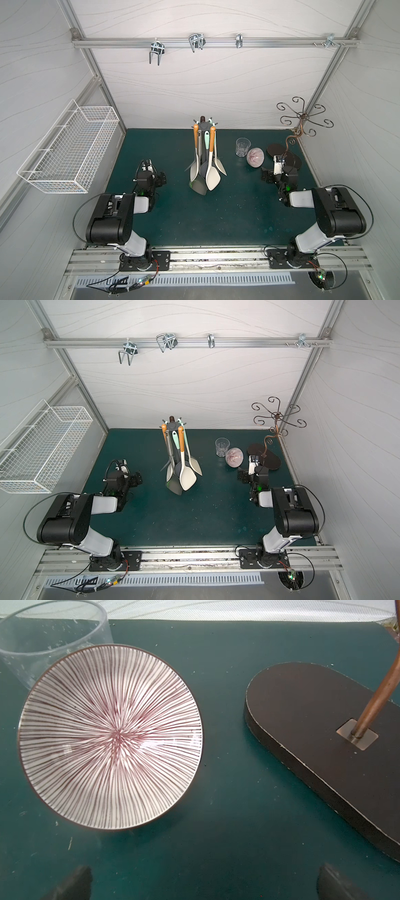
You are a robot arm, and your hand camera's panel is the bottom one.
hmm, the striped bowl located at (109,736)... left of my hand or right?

left

